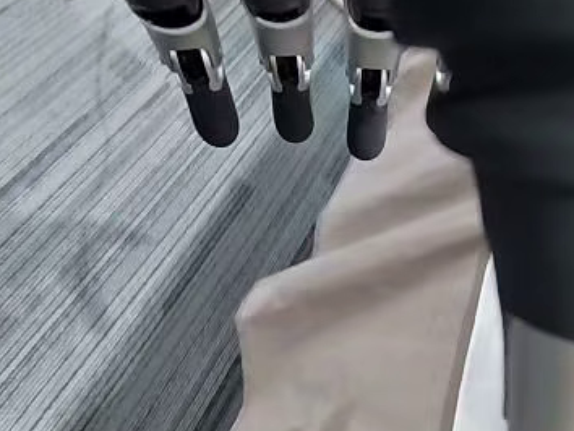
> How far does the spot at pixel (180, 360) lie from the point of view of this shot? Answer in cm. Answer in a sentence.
In camera coordinates, the spot at pixel (180, 360) has a depth of 55.5 cm.
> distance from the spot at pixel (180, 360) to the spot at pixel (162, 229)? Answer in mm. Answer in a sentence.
Taking depth into account, the spot at pixel (180, 360) and the spot at pixel (162, 229) are 158 mm apart.
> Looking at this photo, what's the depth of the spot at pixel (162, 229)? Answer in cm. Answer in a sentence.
From the viewpoint of this photo, the spot at pixel (162, 229) is 60.8 cm away.
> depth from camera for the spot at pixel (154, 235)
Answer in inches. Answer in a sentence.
The camera is separated from the spot at pixel (154, 235) by 23.7 in.
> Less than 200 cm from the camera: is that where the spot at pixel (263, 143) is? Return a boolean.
true
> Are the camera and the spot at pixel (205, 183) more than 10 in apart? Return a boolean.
true
